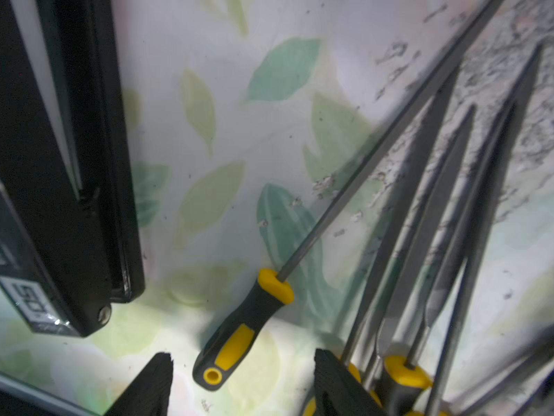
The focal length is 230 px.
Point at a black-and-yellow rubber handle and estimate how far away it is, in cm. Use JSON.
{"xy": [227, 347], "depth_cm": 9.9}
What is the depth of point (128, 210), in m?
0.10
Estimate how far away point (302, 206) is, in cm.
9.1
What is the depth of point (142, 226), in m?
0.10
